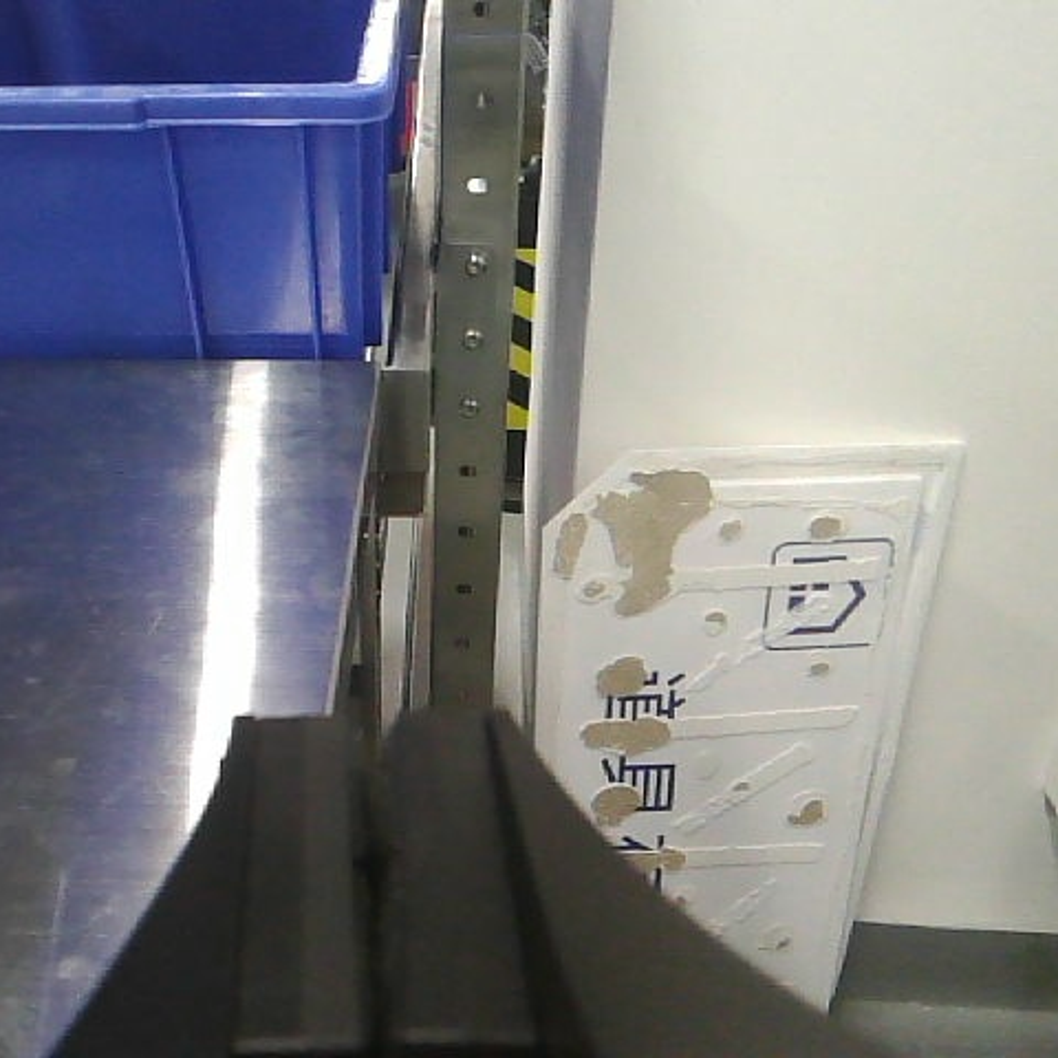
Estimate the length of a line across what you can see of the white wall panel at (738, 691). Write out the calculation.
Physical size ≈ 31.3 cm
Endpoints: (540, 646), (897, 728)
Size in the image = √((897 − 540)² + (728 − 646)²) = 366 px
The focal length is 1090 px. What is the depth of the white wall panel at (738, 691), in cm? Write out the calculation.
Depth = focal length × physical size / size in the image = 1090 × 31.3 / 366 = 93.2 cm
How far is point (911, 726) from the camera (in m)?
0.943
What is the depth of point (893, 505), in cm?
82.8
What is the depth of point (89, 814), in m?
0.300
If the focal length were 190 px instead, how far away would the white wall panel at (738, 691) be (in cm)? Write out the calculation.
Depth = focal length × physical size / size in the image = 190 × 31.3 / 366 = 16.2 cm
